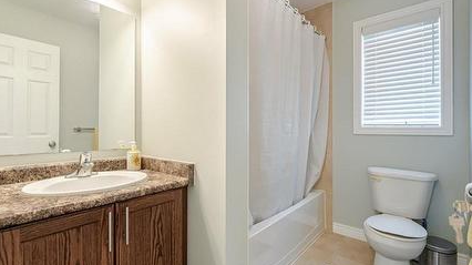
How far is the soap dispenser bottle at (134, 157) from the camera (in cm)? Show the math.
Edge pixels: (134, 141), (134, 170)
True size ~ 17.9 cm
Size in the image = 170 - 141 = 29 px
Focal length ~ 230 px
Distance = focal length * true size / size in the image = 230 * 17.9 / 29 = 142.0 cm
